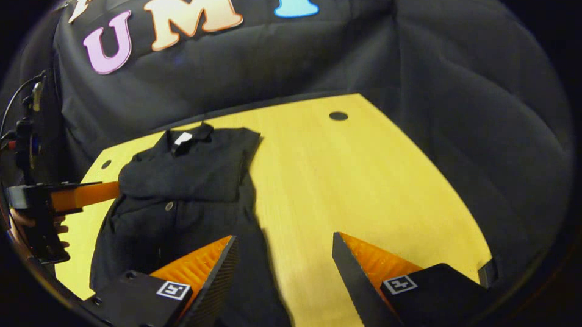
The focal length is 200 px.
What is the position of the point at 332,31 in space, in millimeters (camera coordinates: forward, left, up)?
(627, -177, 594)

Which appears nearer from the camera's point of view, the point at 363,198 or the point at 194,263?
the point at 194,263

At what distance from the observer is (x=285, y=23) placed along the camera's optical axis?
0.578 meters

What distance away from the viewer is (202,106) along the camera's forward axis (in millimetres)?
750

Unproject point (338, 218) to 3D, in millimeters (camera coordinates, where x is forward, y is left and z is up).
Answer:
(304, -78, -98)

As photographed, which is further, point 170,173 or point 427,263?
point 170,173

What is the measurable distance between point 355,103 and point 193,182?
1.846 feet

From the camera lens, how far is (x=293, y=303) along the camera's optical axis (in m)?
0.199

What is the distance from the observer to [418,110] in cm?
79.9

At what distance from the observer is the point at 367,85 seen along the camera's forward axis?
83.2 centimetres

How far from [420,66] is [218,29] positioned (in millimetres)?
835

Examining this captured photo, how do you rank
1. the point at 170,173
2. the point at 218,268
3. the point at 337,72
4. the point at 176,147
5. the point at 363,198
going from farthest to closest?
the point at 337,72 > the point at 176,147 > the point at 170,173 > the point at 363,198 > the point at 218,268

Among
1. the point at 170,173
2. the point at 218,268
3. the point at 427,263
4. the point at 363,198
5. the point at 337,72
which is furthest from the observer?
the point at 337,72

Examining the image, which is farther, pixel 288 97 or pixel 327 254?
pixel 288 97

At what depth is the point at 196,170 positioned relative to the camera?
421 mm

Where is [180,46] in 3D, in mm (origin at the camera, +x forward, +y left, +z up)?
(548, 399, 508)

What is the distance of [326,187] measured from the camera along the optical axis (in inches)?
14.29

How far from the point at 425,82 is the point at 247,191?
0.877 metres

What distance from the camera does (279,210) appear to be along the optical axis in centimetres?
33.1

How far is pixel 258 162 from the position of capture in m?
0.441

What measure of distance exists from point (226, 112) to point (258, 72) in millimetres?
237

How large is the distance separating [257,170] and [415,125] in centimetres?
85.6

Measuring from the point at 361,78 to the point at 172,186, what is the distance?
0.869 m
